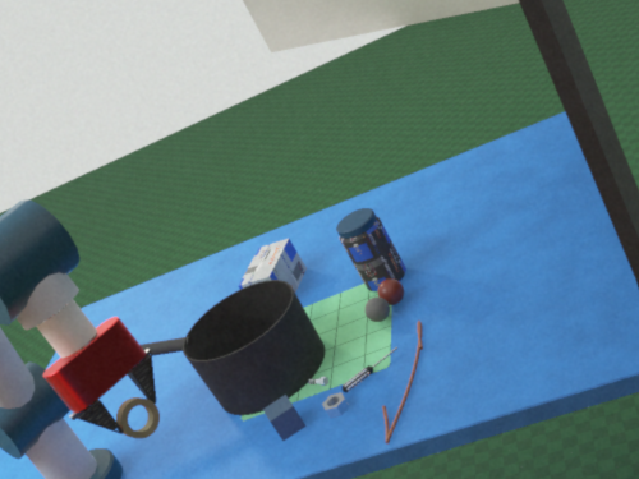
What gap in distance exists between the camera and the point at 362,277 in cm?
167.7

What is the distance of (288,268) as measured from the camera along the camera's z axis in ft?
6.002

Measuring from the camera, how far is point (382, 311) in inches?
61.89

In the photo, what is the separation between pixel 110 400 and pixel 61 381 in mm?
693

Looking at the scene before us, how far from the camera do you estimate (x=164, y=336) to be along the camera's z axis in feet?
6.381

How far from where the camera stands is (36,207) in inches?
44.92

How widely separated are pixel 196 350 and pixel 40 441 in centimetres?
28.1

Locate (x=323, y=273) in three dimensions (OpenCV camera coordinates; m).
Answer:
(0.008, 0.063, 1.839)

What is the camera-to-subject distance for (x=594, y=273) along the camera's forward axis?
142.3cm

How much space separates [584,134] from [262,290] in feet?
2.411

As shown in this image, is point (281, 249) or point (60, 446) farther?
point (281, 249)

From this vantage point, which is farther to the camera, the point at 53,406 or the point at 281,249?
the point at 281,249

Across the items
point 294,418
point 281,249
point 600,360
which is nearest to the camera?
point 600,360

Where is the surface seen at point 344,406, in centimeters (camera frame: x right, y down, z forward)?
(3.6, 23.9, 143.0)

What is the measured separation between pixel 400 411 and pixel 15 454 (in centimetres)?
58.6

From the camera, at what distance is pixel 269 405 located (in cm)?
146.5

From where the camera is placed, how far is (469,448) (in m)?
2.503
